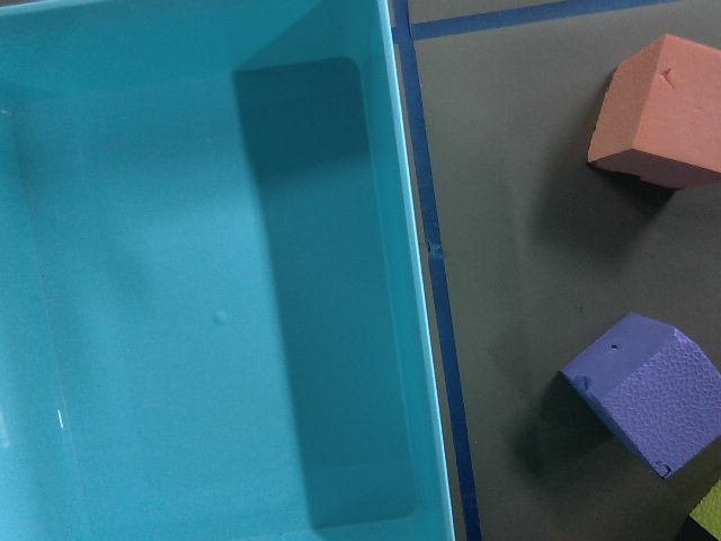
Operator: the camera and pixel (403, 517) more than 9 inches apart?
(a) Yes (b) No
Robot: a
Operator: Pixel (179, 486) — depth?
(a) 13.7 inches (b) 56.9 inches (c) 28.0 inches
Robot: a
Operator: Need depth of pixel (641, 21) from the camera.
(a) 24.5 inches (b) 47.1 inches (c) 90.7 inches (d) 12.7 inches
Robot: d
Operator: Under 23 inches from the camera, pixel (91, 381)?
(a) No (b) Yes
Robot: b
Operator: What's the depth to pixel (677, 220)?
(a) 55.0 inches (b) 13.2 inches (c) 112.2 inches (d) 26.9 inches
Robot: b
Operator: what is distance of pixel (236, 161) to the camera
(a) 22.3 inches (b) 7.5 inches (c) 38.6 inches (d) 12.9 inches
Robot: d
